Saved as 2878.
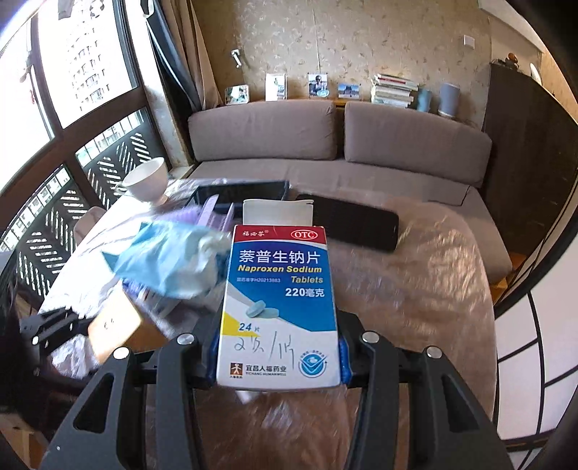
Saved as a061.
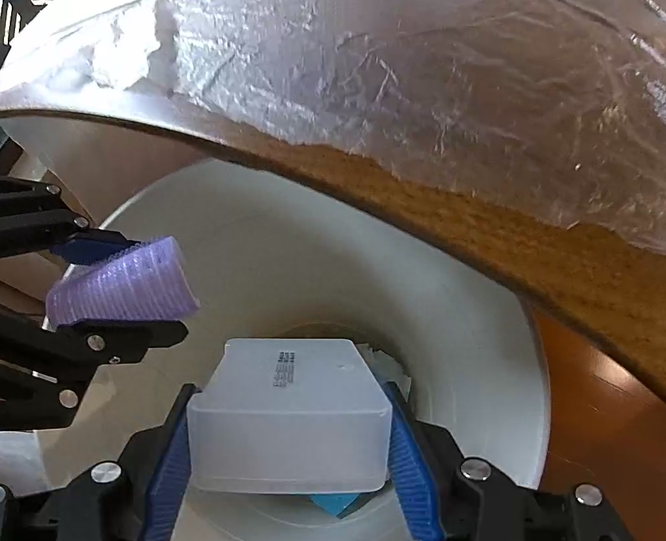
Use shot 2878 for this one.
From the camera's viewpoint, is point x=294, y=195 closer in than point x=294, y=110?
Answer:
Yes.
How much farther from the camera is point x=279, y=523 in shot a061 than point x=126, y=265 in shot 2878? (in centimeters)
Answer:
9.2
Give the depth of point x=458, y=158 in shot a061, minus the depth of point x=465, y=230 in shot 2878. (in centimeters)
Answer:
-14.0
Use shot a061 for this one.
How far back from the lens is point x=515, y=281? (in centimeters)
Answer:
10.3
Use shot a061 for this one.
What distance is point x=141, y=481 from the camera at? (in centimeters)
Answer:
6.7
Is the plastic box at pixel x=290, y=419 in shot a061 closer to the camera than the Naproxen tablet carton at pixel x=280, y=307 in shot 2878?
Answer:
No.
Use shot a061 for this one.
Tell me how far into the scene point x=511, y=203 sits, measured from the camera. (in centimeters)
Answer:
11.0
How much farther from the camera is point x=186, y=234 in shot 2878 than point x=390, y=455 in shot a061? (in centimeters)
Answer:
7.0
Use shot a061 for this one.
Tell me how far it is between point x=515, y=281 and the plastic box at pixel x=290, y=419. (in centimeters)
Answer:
7.2
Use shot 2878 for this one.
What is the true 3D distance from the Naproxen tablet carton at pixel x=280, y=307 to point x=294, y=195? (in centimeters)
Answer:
27.3
